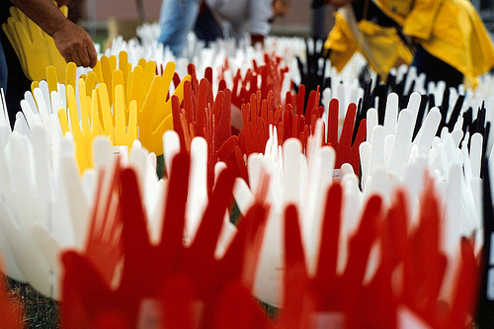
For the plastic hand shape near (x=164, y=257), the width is 220mm.
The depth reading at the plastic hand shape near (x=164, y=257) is 773mm.
